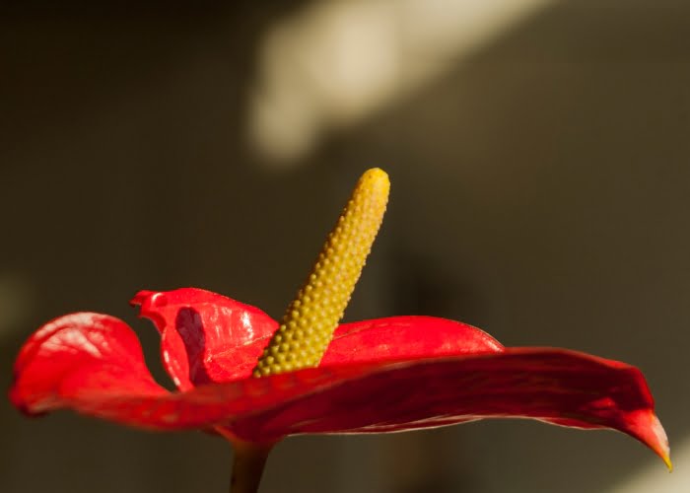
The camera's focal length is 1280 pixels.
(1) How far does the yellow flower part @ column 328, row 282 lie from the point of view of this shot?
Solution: 0.226 meters
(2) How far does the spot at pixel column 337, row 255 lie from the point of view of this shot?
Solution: 0.225 meters
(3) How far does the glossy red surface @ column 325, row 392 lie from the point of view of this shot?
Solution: 0.163 meters
